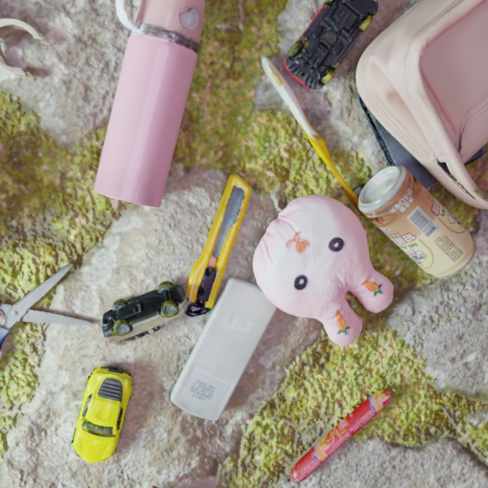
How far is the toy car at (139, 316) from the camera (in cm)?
61.9
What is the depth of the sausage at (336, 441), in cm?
67.5
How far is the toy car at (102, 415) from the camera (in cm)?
63.8
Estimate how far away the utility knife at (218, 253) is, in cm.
62.7
